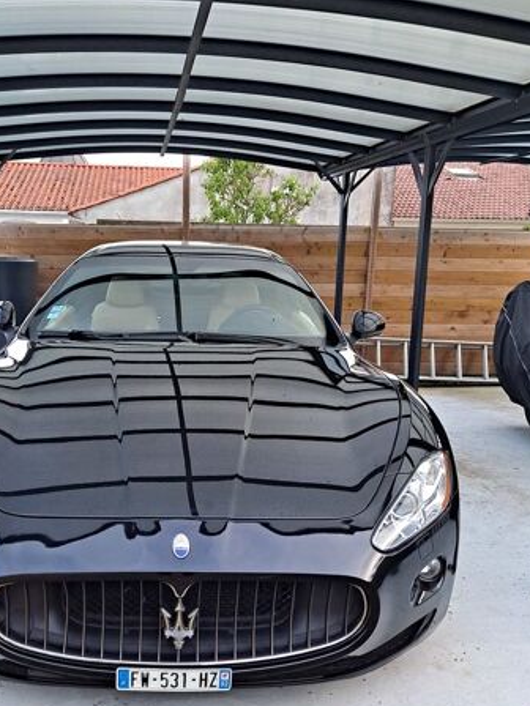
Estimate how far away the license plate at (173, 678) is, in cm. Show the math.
Edges: (114, 680), (232, 680)
True size ~ 28.6 cm
Size in the image = 232 - 114 = 118 px
Focal length ~ 730 px
Depth = focal length * true size / size in the image = 730 * 28.6 / 118 = 176.9 cm
